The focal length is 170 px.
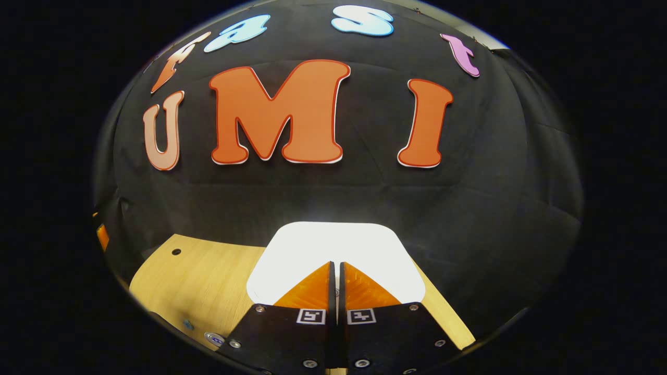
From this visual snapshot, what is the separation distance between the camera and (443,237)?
531mm

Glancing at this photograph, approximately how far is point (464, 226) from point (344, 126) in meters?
0.565

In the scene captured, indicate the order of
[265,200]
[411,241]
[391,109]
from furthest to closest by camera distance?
[411,241] > [265,200] > [391,109]

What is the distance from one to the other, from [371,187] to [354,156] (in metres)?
0.111

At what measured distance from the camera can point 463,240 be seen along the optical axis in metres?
0.459

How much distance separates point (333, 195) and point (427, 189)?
291 mm

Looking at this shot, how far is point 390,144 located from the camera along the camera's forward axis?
1.286 feet

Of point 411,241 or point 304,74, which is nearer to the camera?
point 304,74

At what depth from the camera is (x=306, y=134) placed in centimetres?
36.3

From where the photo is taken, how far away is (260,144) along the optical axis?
1.196 feet

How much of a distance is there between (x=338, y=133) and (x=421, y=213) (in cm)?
39.0

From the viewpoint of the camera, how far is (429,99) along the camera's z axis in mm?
336

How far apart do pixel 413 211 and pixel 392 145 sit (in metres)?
0.253

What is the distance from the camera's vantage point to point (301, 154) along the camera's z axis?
1.266 ft

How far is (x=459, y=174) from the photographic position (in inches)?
17.55

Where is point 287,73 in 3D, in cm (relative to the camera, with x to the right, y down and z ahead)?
(-11.0, -31.4, 28.5)

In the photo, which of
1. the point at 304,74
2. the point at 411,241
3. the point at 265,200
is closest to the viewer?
the point at 304,74

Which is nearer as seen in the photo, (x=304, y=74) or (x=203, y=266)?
(x=304, y=74)

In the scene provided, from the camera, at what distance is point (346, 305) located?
0.254ft

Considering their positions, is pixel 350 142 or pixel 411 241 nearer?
pixel 350 142

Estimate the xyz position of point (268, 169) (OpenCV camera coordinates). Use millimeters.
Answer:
(-170, -67, 402)

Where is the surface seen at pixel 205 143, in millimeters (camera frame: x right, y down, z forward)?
(-358, -152, 340)

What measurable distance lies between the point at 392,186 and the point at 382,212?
0.099 m
